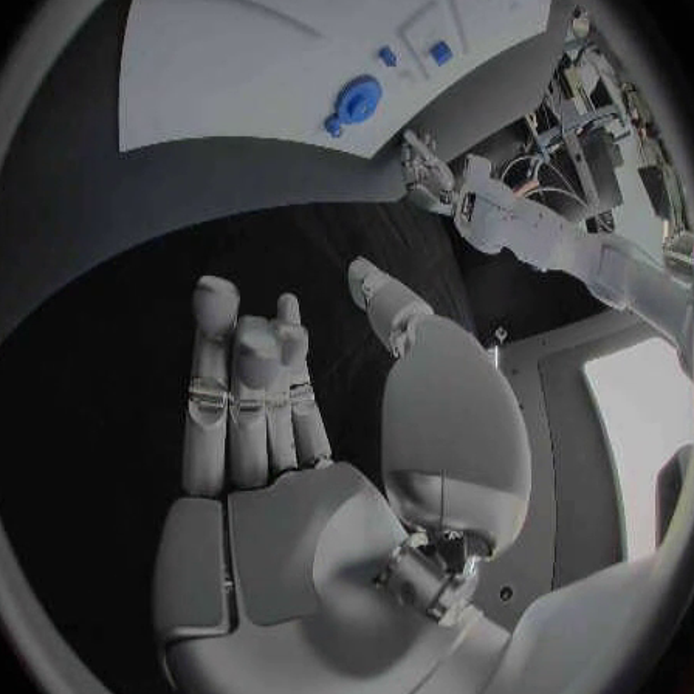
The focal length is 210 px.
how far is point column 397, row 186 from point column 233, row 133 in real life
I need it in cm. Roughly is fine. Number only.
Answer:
61
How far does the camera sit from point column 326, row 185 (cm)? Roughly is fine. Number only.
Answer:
38
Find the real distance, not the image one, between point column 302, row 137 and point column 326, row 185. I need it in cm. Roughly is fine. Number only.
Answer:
18
